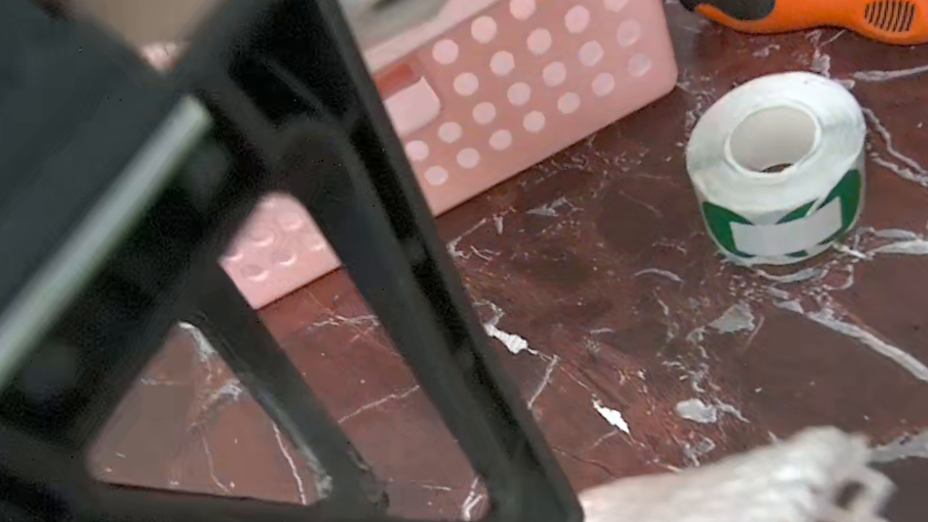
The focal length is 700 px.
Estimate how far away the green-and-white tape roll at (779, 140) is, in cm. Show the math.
True span ≈ 5.8 cm
Edge pixels: (754, 80), (813, 254)
Apparent span = √((813 - 754)² + (254 - 80)²) = 184 px
Distance = focal length × true span / apparent span = 700 × 5.8 / 184 = 22.1 cm
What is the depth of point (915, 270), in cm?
21.1
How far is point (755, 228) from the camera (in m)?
0.22
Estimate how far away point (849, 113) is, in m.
0.21
